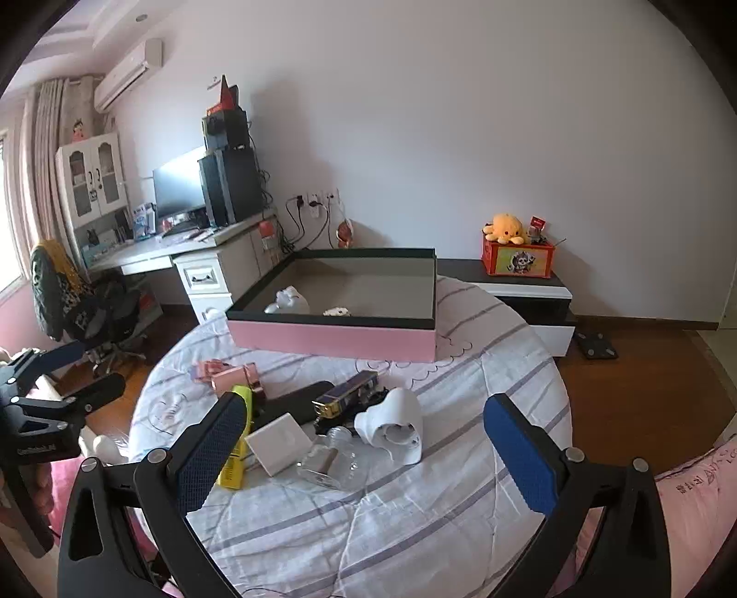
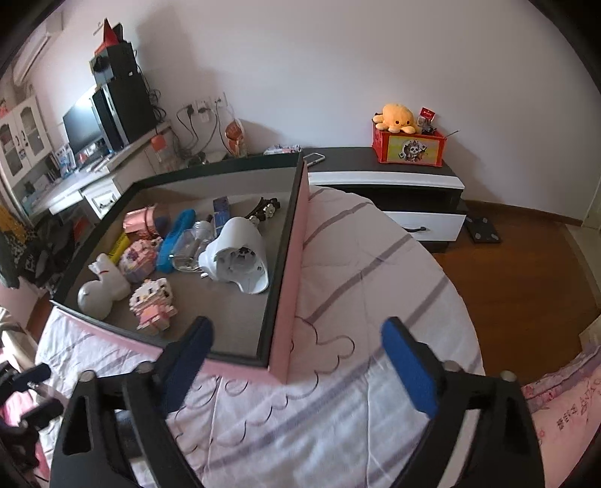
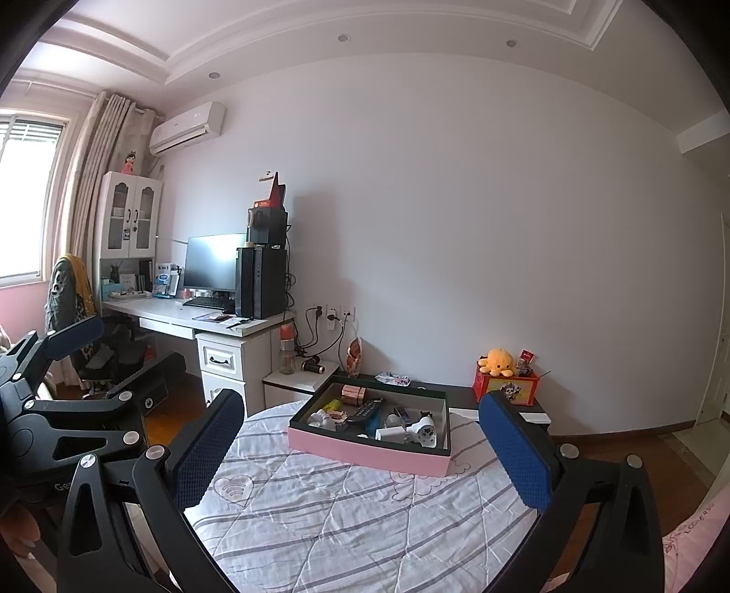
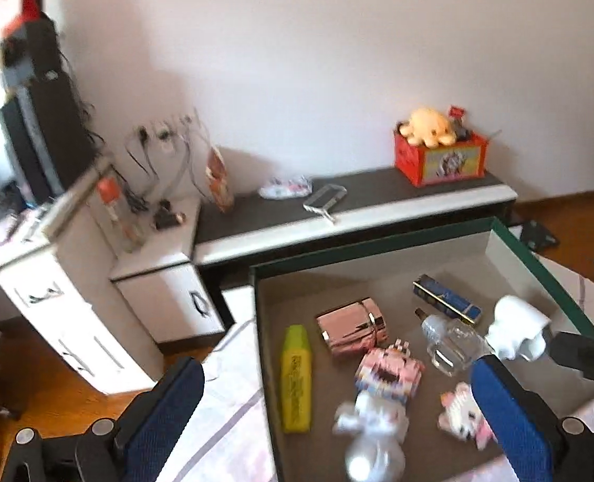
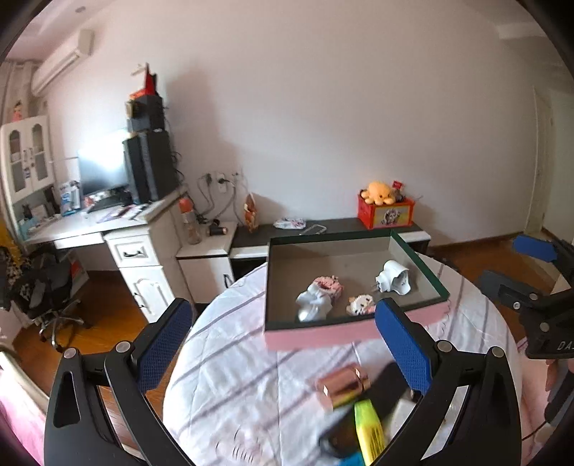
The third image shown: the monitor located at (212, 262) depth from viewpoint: 160.4 cm
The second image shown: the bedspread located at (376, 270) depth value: 19.4 cm
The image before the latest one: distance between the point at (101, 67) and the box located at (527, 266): 129.8 cm
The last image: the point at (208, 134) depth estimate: 117.5 cm
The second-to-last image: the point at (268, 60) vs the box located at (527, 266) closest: the box located at (527, 266)
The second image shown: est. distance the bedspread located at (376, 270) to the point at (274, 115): 110.1 cm
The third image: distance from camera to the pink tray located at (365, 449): 42.1 cm
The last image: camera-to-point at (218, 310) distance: 35.3 cm
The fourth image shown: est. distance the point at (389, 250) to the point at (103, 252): 94.0 cm
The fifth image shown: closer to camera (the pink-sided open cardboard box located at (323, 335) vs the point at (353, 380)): the point at (353, 380)
